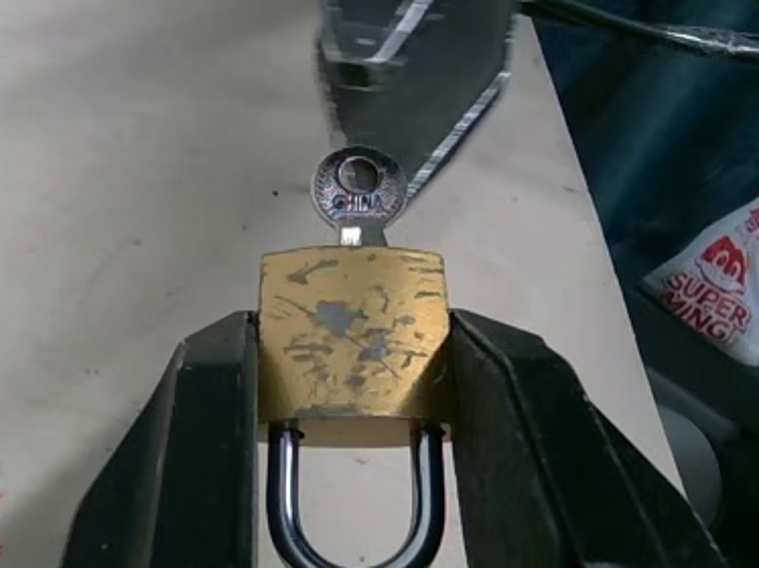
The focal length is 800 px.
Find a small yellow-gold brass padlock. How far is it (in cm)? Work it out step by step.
Pixel: (352, 317)
Opposite edges: (355, 248), (355, 445)
Apparent size = 445 − 248 = 197 px
True size ≈ 2.5 cm
Distance from the camera = focal length × true size / apparent size = 800 × 2.5 / 197 = 10.2 cm
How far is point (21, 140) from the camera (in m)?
0.203
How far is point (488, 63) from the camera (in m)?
0.105
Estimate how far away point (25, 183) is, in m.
0.195
